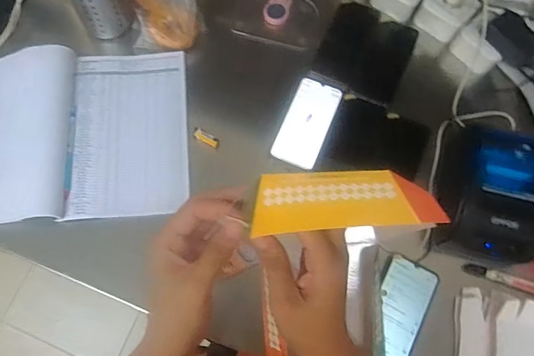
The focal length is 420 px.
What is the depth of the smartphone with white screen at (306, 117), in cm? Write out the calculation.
Edges: (325, 82), (291, 164)
True span: about 15.0 cm
Span in the image = sqrt((325 - 291)^2 + (164 - 82)^2) = 89 px
Depth = focal length * true span / span in the image = 420 * 15.0 / 89 = 70.8 cm
